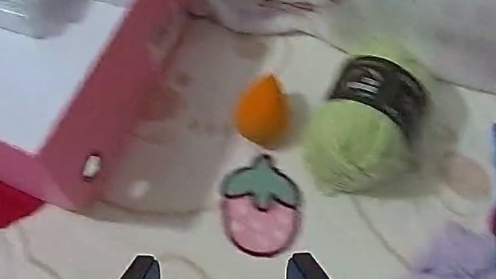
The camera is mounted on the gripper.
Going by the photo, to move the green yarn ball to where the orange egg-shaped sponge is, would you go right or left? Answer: left
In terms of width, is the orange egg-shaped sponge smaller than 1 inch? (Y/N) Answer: N
